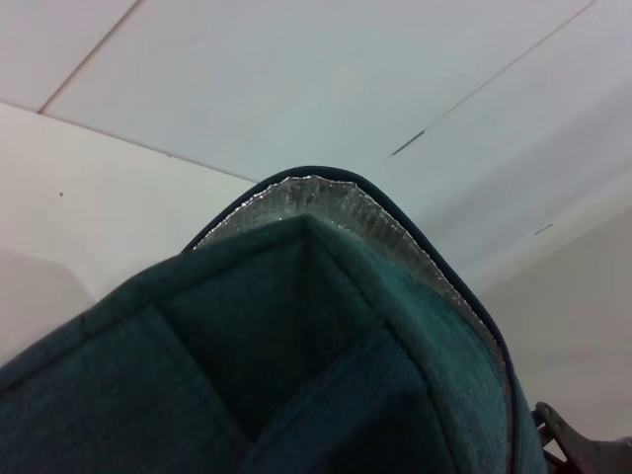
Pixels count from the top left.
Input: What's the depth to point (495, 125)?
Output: 72.6 cm.
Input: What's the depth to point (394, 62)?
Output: 52.6 cm.
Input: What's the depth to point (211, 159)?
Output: 54.0 cm.
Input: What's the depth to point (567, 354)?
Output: 155.3 cm.
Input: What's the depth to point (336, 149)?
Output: 61.4 cm.
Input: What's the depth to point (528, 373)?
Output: 158.6 cm.
